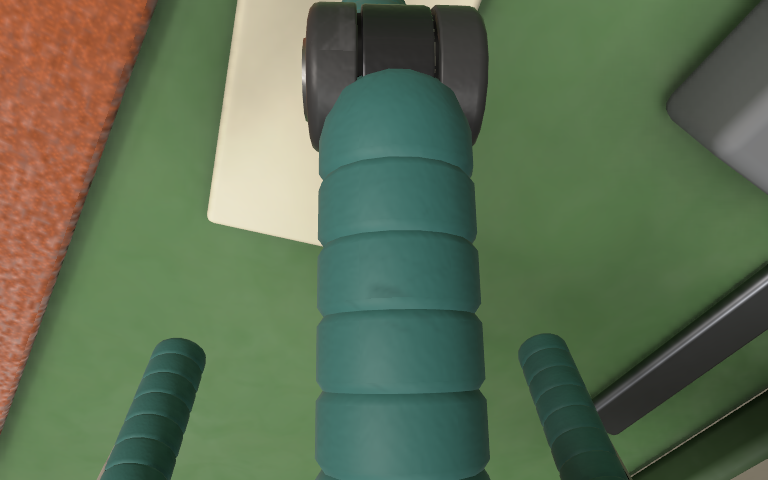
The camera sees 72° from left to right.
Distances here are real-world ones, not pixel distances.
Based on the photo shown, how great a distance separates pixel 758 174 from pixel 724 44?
56 mm

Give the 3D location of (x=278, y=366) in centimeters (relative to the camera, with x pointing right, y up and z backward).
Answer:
(-6.6, -7.9, -33.0)

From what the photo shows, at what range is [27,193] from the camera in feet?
0.784

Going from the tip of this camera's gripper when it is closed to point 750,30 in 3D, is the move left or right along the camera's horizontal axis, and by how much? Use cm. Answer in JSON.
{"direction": "right", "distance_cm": 14.9}

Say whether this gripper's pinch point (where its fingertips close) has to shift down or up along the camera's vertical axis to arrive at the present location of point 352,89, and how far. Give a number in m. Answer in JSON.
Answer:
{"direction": "up", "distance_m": 0.020}

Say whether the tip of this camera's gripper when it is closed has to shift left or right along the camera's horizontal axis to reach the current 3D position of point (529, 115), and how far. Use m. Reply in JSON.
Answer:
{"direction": "right", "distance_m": 0.070}

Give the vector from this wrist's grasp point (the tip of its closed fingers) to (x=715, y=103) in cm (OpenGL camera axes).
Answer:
(13.5, 6.1, -7.7)

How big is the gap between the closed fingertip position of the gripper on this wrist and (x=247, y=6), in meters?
0.126

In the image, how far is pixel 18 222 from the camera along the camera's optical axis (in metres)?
0.248

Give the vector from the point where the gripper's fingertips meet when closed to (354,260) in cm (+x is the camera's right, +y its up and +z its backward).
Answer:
(0.2, 0.5, 9.1)

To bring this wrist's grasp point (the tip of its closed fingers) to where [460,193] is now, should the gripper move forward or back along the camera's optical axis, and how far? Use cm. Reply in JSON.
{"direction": "back", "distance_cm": 8.8}

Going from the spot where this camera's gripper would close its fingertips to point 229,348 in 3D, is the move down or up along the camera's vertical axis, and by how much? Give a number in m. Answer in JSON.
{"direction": "down", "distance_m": 0.059}

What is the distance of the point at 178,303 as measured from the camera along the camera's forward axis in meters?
0.295

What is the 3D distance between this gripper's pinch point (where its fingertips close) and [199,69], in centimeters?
13.9

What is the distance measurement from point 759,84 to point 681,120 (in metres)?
0.032

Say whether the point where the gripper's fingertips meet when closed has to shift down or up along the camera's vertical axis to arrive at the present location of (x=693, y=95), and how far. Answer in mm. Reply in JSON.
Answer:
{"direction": "up", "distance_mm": 67}

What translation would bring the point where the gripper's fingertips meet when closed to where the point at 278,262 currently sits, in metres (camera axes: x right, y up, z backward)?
(-0.052, -0.005, -0.151)

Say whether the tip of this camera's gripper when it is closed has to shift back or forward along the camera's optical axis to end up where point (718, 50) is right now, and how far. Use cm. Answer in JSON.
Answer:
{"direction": "forward", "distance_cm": 8.7}

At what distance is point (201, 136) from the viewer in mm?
237
